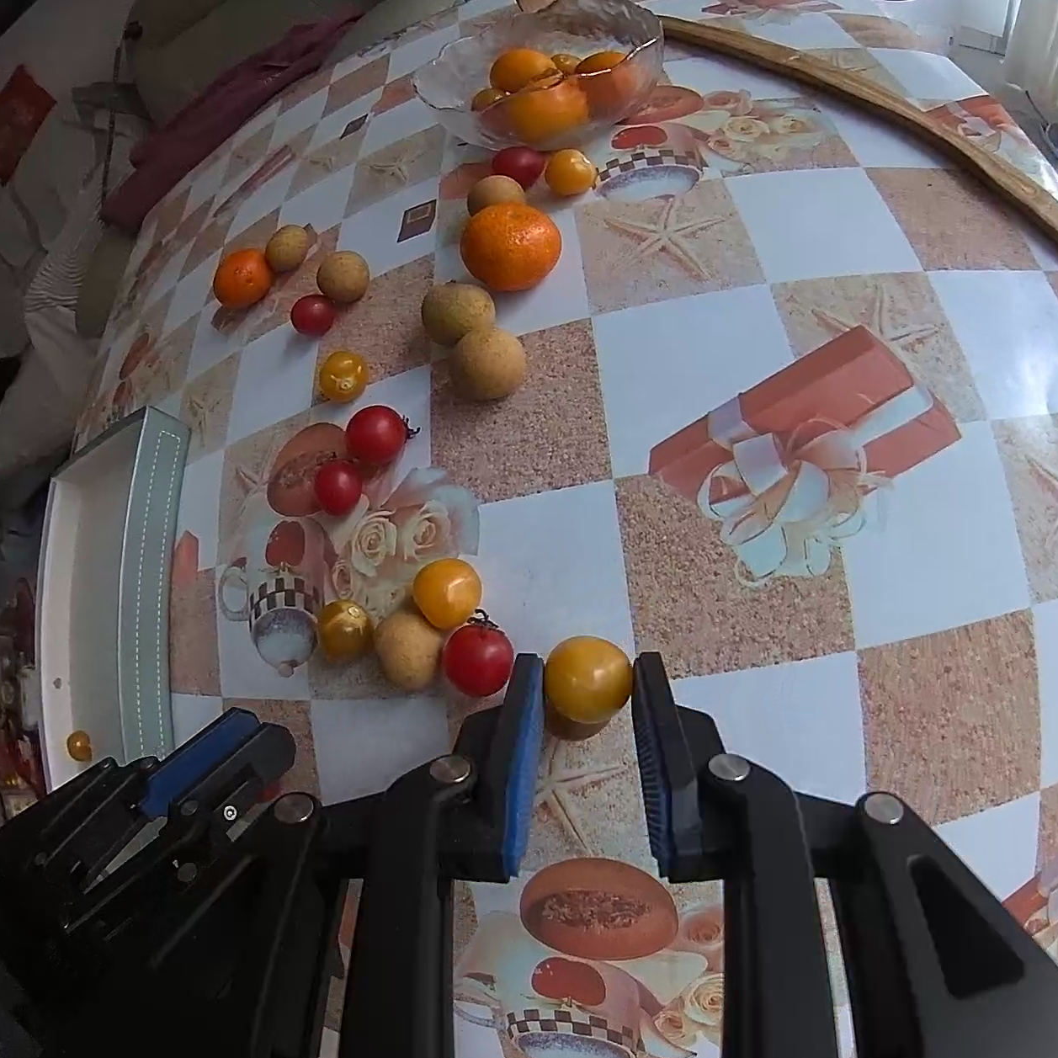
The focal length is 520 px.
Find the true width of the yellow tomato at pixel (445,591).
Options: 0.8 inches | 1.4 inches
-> 0.8 inches
